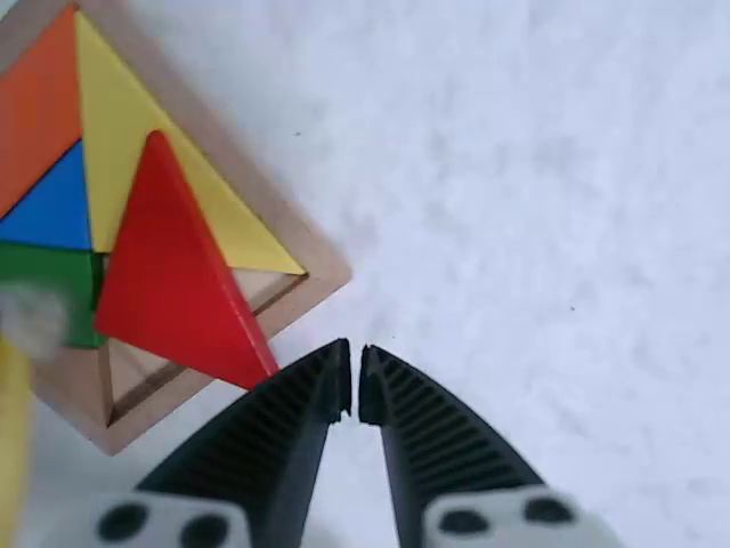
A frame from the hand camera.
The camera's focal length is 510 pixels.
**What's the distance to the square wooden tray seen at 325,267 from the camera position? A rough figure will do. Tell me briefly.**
6 inches.

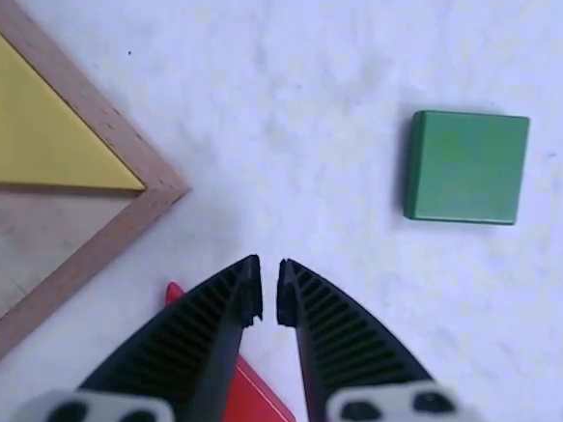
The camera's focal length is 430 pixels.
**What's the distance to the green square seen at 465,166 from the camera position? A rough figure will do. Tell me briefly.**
5 inches.

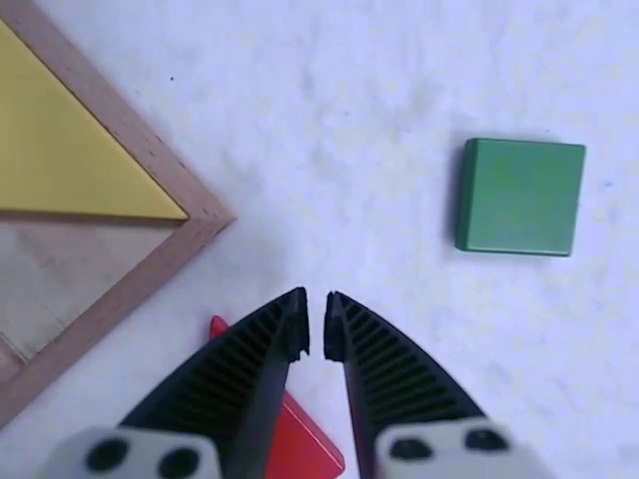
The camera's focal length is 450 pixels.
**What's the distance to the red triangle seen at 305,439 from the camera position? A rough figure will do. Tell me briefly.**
6 inches.

